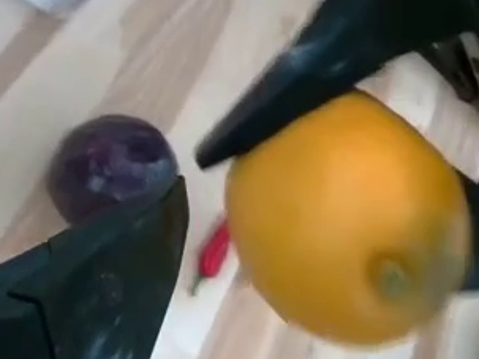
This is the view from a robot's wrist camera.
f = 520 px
[request] Which is further into the scene, the small red chili @ (212,250) or the orange @ (346,217)?
[reply] the small red chili
[request] How wide is the orange @ (346,217) from the gripper's point of view (mm)?
[reply] 53 mm
[request] Distance between the orange @ (346,217) and the small red chili @ (212,250) please
I need it in mm.
[reply] 244 mm
